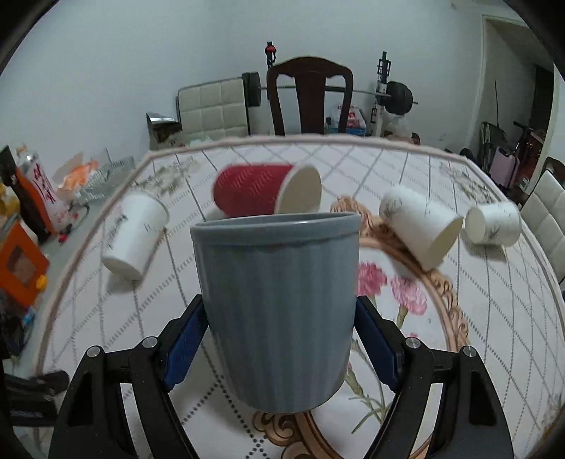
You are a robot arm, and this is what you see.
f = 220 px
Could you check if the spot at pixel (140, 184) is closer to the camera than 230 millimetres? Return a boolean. false
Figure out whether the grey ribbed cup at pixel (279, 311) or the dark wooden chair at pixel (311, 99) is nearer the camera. the grey ribbed cup
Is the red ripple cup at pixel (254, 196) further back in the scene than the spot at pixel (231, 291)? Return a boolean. true
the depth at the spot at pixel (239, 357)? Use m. about 0.084 metres
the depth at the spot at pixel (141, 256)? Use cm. about 20.5 centimetres
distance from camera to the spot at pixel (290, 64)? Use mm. about 782 millimetres
